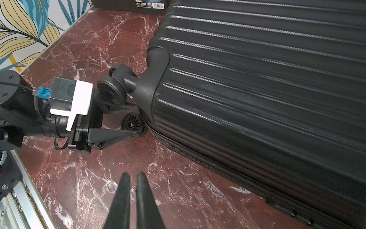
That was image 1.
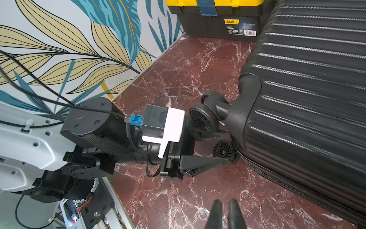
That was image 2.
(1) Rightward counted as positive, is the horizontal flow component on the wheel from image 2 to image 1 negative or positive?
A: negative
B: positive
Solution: A
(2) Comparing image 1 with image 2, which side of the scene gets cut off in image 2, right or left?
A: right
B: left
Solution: A
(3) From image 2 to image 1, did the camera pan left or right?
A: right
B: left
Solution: A
